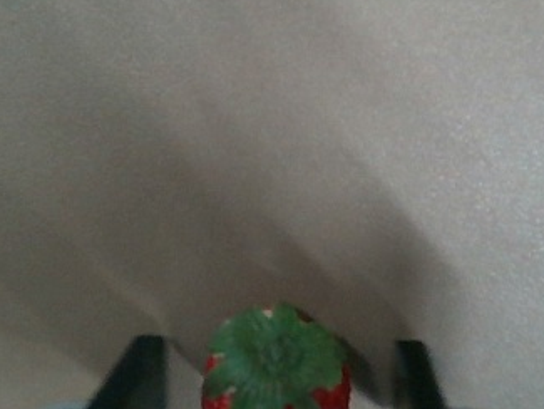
Q1. Along the viewing direction, how far away is the surface at 464,376? Use mm.
A1. 154 millimetres.

Q2. Range to the surface at 335,252? Use mm.
A2. 149 millimetres.

Q3. Estimate the camera's range to the surface at 91,315. Use mm.
A3. 158 millimetres.

Q4. what's the real distance the surface at 275,315 to the surface at 481,307
Use mm.
A4. 48 millimetres.

Q5. please estimate depth for the surface at 481,307
Use mm.
A5. 149 millimetres.

